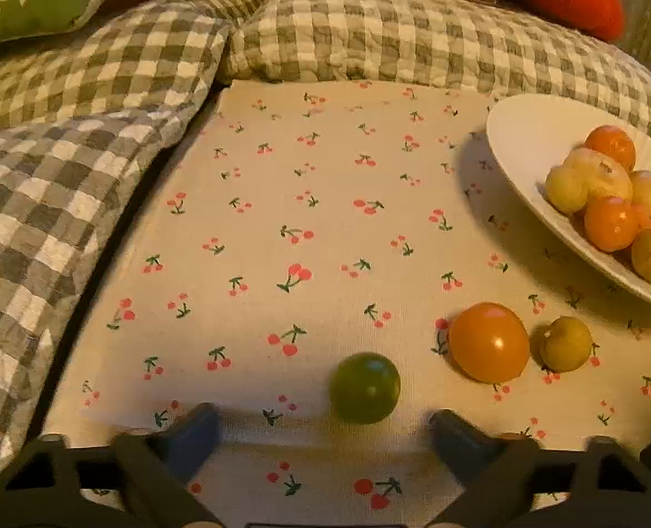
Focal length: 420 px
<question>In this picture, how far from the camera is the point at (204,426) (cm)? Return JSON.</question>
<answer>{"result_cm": 12}</answer>
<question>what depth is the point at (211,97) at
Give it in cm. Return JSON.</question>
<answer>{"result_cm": 32}</answer>
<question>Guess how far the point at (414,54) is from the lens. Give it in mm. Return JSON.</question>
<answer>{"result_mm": 325}</answer>
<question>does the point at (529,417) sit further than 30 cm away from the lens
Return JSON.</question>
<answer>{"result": false}</answer>
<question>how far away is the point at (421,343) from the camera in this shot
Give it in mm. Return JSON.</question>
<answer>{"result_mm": 178}</answer>
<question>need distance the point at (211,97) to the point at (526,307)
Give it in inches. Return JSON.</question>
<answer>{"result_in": 11}</answer>
